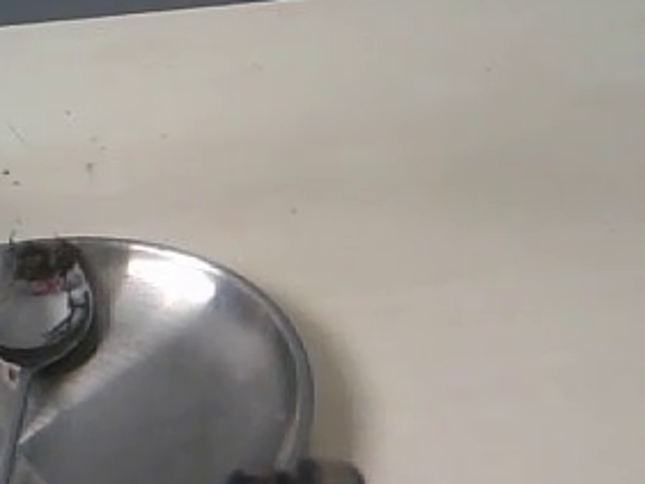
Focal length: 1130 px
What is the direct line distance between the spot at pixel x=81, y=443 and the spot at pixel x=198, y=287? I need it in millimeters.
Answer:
76 millimeters
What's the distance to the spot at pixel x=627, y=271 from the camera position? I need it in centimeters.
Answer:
44.1 centimeters
